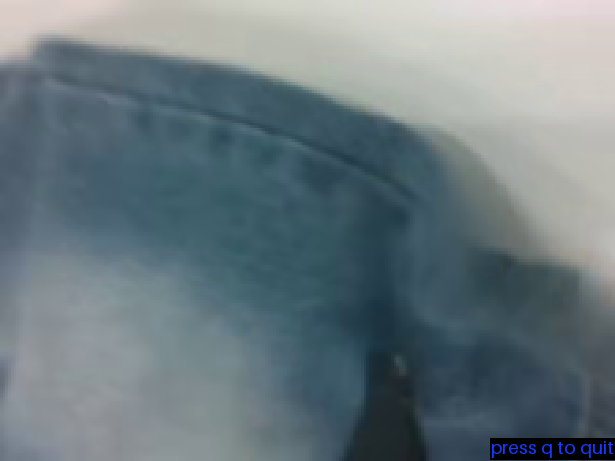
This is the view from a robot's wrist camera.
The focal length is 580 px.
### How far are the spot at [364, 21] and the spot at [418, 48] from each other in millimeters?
29mm

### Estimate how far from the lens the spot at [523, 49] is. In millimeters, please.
217mm

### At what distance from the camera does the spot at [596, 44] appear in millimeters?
203mm

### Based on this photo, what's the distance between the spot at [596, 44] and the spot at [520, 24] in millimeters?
28mm

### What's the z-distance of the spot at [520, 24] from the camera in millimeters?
218mm

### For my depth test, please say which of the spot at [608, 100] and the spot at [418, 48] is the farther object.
The spot at [418, 48]

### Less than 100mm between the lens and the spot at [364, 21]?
No

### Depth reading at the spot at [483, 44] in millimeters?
225mm

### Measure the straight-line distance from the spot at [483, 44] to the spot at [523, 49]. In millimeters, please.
16mm

